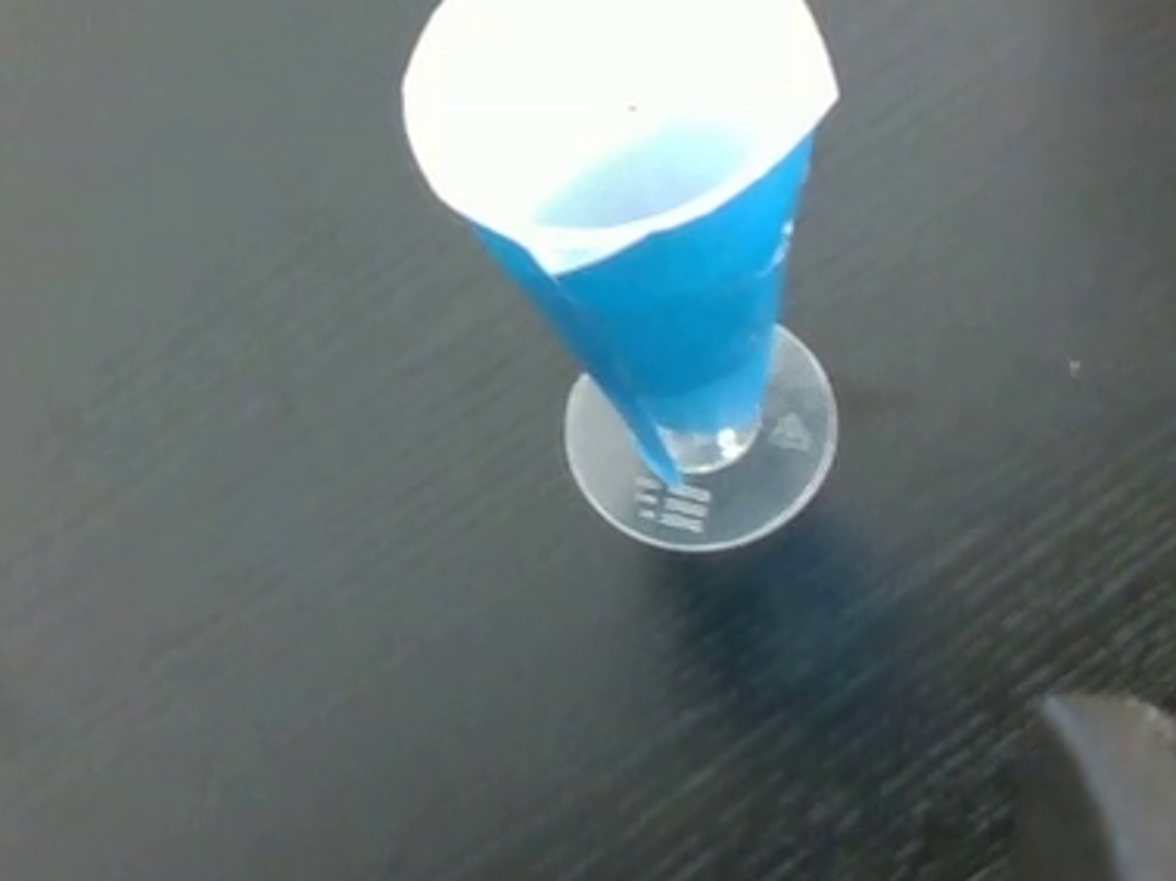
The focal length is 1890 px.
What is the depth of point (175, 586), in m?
0.387
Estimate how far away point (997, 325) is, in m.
0.373
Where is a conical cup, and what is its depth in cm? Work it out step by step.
Pixel: (645, 241)
Opposite edges: (518, 282), (823, 47)
Apparent size = √((823 − 518)² + (282 − 47)²) = 385 px
Real size ≈ 5.4 cm
Distance = focal length × real size ÷ apparent size = 1890 × 5.4 ÷ 385 = 26.5 cm
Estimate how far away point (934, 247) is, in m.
0.384
